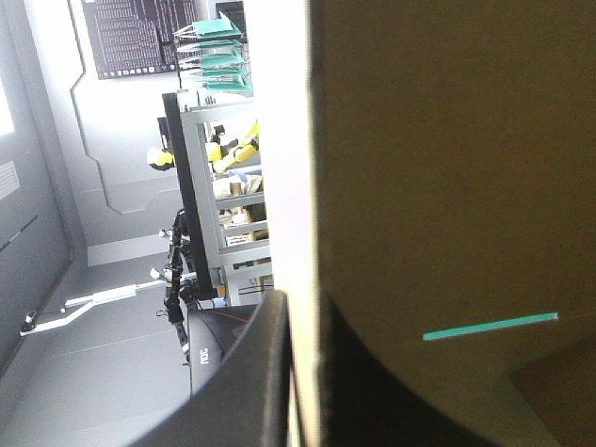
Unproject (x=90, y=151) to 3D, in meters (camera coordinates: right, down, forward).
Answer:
(-1.816, -0.638, 4.065)

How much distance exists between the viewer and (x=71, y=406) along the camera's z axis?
330.9 centimetres

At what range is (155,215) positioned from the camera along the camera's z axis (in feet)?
14.457

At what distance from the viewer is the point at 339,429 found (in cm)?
6.3

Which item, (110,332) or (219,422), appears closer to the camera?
(219,422)

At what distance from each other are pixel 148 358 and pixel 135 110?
208.0cm

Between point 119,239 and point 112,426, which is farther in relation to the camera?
point 119,239

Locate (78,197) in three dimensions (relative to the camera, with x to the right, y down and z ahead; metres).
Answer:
(-1.970, -0.239, 4.186)

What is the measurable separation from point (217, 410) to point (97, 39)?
434.5 centimetres

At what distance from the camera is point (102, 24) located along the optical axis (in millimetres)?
3746

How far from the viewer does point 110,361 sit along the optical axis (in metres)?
3.625

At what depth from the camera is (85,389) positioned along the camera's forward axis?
11.237ft

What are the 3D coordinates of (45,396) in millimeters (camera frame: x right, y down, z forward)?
(-1785, 1224, 3378)

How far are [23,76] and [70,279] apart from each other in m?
1.840

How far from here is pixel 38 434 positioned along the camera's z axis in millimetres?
3139

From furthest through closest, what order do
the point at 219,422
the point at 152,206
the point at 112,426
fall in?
the point at 152,206 → the point at 112,426 → the point at 219,422

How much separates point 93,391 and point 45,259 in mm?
1376

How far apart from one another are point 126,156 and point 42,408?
2.075 metres

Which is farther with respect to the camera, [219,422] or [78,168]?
[78,168]

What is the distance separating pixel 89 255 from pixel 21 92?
1.534 metres

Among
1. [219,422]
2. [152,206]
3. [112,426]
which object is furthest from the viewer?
[152,206]

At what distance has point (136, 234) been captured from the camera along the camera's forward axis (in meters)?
4.435

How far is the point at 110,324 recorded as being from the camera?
3.965m
